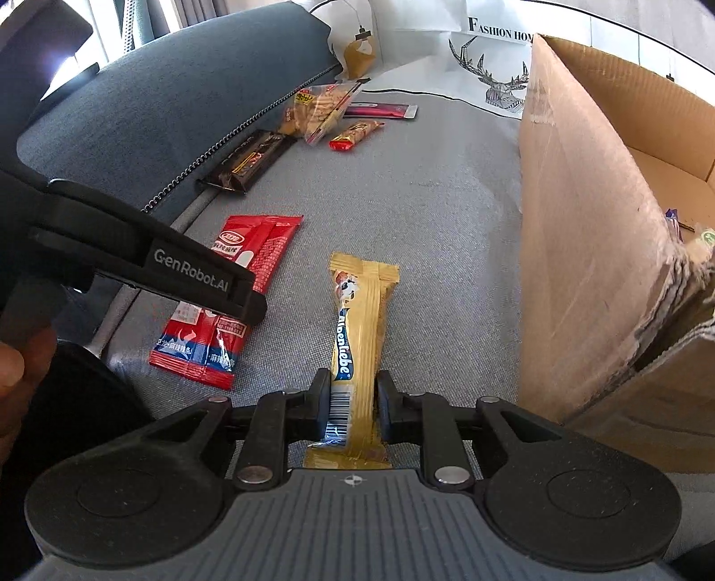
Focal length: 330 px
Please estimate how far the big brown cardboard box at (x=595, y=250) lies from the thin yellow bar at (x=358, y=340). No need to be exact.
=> Approximately 10 centimeters
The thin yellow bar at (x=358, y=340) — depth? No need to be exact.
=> Approximately 13 centimeters
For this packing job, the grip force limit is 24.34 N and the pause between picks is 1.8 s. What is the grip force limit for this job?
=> The grip force limit is 24.34 N.
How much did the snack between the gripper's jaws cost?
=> I can't tell from the photo what that snack cost.
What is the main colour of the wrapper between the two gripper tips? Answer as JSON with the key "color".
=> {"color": "gold"}
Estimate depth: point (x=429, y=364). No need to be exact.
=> Approximately 17 centimeters
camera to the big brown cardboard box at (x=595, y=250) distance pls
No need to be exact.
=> Approximately 9 centimeters
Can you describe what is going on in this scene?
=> A black gripper is positioned around a wrapped snack lying on a grey fabric surface. Several other packaged snacks are spread out behind it, and an open cardboard box stands on the right. A blue-grey padded cushion or armrest runs along the left side.
